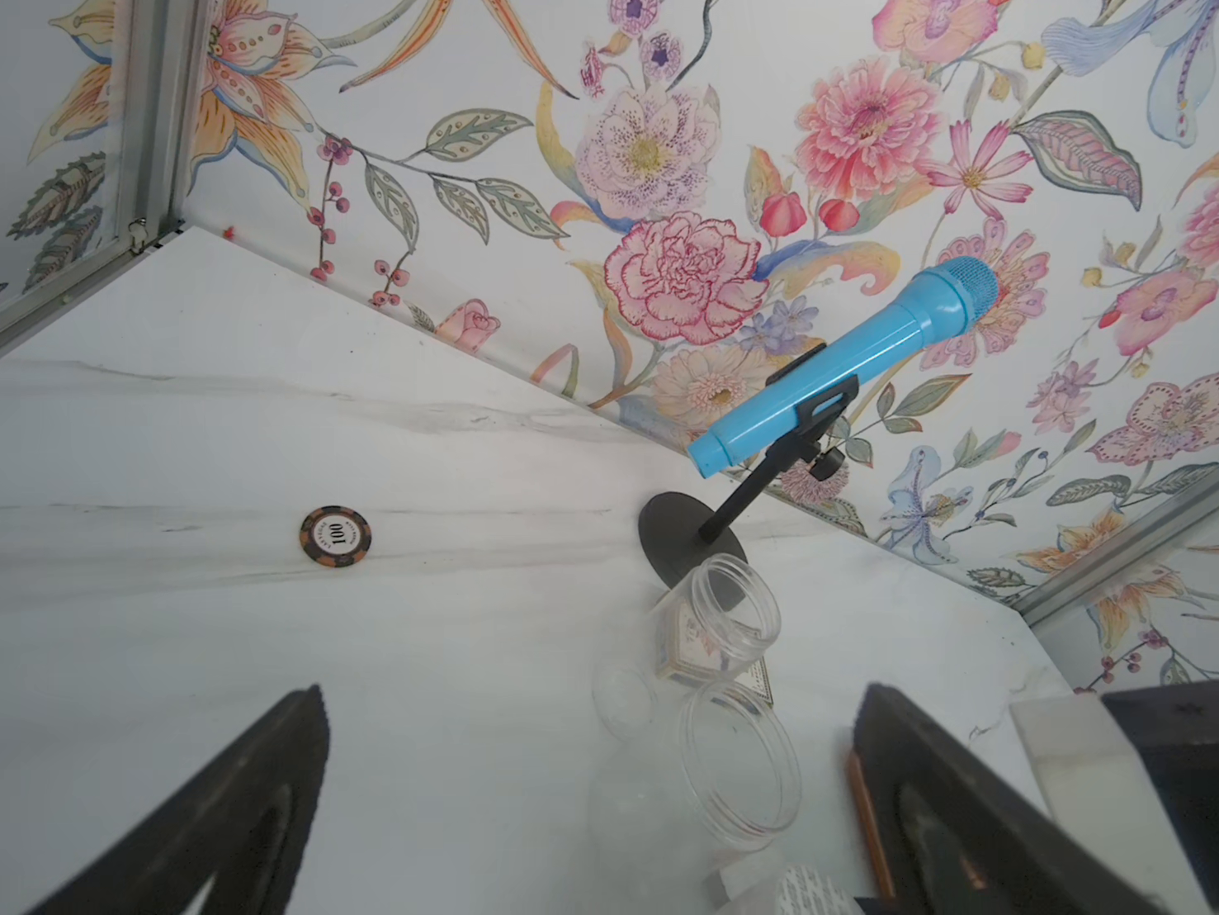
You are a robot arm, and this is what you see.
- Which direction, left or right, would you tug the poker chip located at 334,531 to get it nearer the middle of the image?
- Right
- Suppose the poker chip located at 334,531 is pushed on its right side, camera view. Does it slide toward the blue toy microphone located at 786,417?
- No
